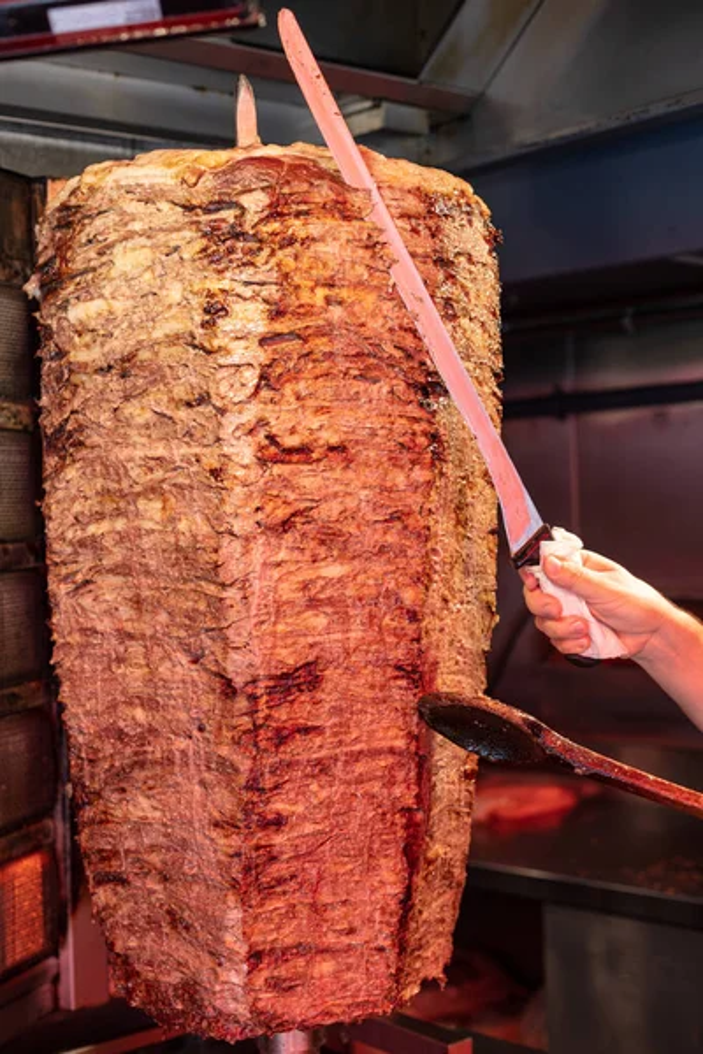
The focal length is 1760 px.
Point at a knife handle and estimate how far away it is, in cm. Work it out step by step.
Position in the image: (533, 561)
Endpoints: (529, 538), (584, 668)
Apparent size = sqrt((584 - 529)**2 + (668 - 538)**2) = 141 px
Actual size ~ 11.1 cm
Depth = focal length * actual size / apparent size = 1760 * 11.1 / 141 = 138.6 cm
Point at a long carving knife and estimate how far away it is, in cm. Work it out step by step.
Position in the image: (420, 299)
Endpoints: (283, 9), (536, 563)
Apparent size = sqrt((536 - 283)**2 + (563 - 9)**2) = 609 px
Actual size ~ 47.6 cm
Depth = focal length * actual size / apparent size = 1760 * 47.6 / 609 = 137.6 cm
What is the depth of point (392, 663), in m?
1.412
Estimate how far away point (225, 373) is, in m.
1.355
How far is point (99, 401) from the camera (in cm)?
142.4
